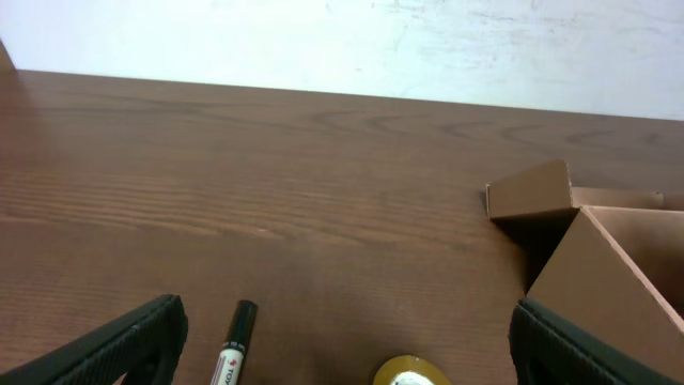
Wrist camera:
(1) Robot, is the marker near (231,357) under 0.076 m from your finger tips? True or false?
Solution: False
